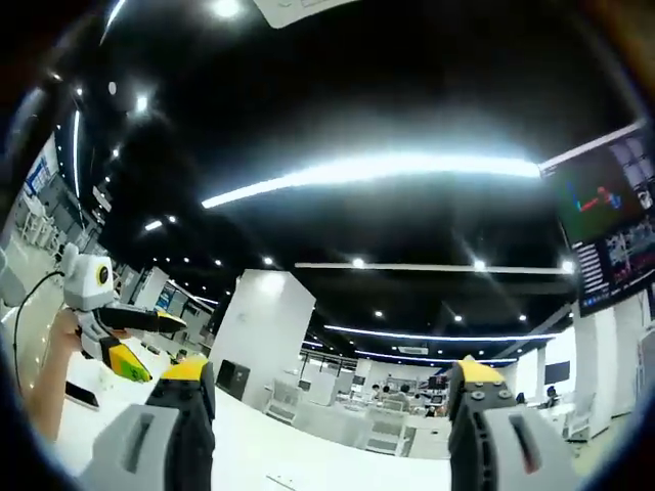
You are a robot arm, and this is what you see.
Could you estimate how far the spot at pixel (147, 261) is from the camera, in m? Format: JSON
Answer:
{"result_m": 5.987}
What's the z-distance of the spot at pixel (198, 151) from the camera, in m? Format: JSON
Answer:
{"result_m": 2.343}
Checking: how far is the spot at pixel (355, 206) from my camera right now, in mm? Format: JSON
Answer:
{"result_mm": 2554}
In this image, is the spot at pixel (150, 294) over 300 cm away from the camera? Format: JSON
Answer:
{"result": true}
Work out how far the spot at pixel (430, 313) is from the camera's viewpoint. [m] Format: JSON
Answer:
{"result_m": 4.003}
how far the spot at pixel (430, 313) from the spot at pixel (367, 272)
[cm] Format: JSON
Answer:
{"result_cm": 172.2}
